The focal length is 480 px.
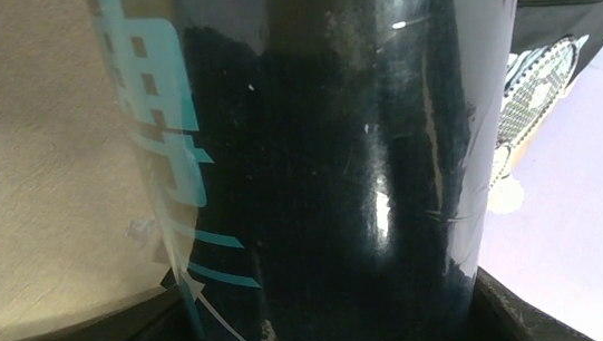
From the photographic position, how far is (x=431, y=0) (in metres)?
0.063

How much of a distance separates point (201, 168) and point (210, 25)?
0.022m

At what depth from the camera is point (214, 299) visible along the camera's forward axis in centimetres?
8.9

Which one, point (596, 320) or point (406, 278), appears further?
point (596, 320)

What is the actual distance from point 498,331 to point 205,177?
0.068 m

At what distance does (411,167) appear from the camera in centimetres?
7.3

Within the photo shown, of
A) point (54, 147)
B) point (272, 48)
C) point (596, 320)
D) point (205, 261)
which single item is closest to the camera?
point (272, 48)

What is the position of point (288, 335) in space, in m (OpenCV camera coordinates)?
(-0.002, 0.029, 0.085)

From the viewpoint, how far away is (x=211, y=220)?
0.259ft

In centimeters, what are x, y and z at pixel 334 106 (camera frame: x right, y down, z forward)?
(0.5, -0.9, 6.6)

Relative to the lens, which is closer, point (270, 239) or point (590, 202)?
point (270, 239)

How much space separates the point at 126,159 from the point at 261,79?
0.461ft

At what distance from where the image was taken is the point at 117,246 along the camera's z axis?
0.699ft

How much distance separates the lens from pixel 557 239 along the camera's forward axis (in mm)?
841

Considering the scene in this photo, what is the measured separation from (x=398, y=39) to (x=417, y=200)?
0.086ft

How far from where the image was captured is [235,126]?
0.069 metres

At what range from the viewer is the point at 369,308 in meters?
0.082

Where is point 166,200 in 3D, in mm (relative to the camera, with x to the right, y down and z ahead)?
(-22, 5, 83)

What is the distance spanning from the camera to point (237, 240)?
0.258ft

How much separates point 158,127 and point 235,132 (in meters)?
0.013

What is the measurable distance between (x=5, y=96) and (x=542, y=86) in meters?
0.627

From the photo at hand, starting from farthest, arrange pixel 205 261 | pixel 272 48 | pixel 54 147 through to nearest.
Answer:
pixel 54 147 → pixel 205 261 → pixel 272 48
